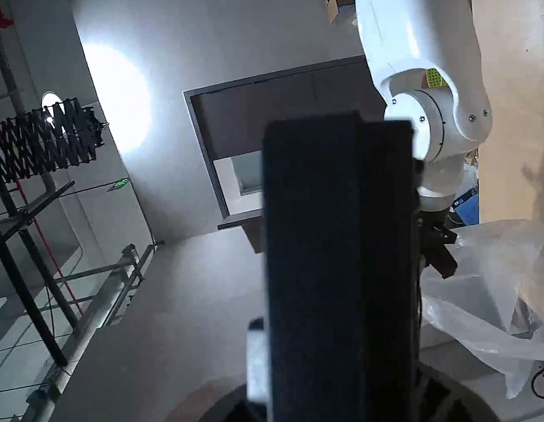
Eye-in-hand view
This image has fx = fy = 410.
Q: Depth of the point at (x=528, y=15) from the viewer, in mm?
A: 530
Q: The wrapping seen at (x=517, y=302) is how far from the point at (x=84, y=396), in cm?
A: 274.7
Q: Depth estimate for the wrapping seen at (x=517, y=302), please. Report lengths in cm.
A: 45.9
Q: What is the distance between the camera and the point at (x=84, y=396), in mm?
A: 2504
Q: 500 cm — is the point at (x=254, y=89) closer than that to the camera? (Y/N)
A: Y
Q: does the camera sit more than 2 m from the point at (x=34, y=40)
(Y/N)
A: Y
